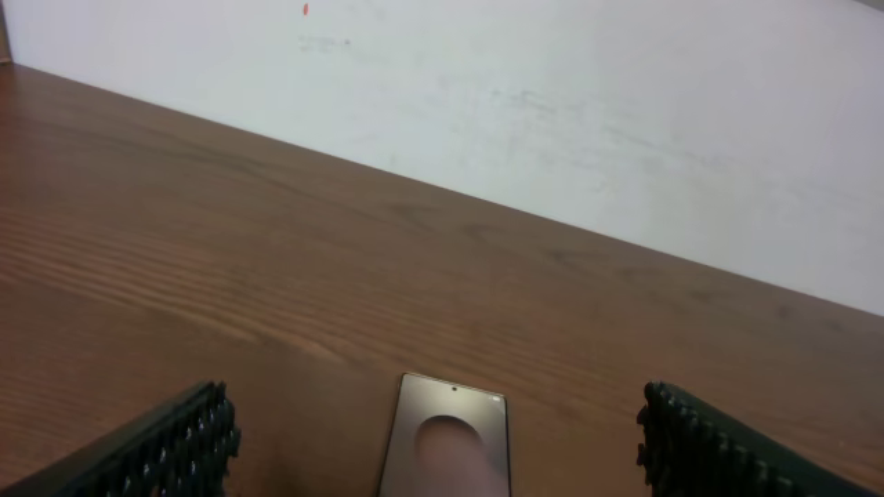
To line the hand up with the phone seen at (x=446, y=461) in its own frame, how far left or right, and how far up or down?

right: 0.1 cm, down: 16.4 cm

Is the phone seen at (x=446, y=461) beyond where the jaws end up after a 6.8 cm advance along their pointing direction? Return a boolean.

true

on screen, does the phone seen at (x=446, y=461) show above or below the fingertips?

below

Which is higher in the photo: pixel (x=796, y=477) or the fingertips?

the fingertips

